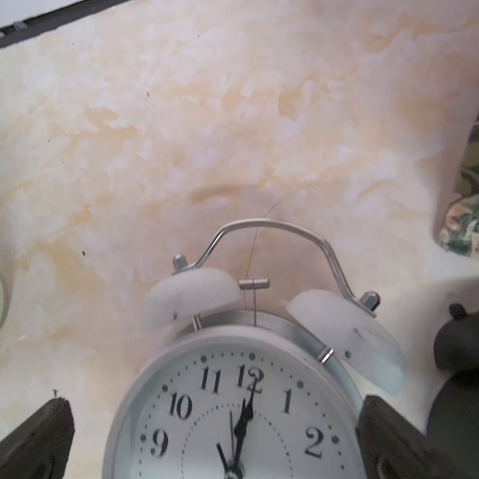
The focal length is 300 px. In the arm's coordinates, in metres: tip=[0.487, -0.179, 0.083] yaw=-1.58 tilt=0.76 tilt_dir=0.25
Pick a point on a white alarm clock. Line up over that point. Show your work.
White alarm clock: at (234, 441)
Going straight down, the gripper lands at: (221, 403)
Offset right in the image ~ 0.004 m
Offset up in the image ~ -0.013 m
Image right, in the arm's axes = (cos(yaw), sin(yaw)) = (cos(-1.58), sin(-1.58)) = (-0.009, -1.000)
Image up, in the arm's axes = (-sin(yaw), cos(yaw)) = (1.000, -0.009)
Move = offset right * image right + offset up * image up = 0.004 * (-0.009, -1.000) + (-0.013) * (1.000, -0.009) = (-0.013, -0.004) m
New position = tip + move = (0.487, -0.179) + (-0.013, -0.004) = (0.474, -0.183) m
Distance to move = sqrt((-0.013)**2 + (-0.004)**2) = 0.014 m
Lined up before moving (within 0.02 m)? 0.014 < 0.02, so yes
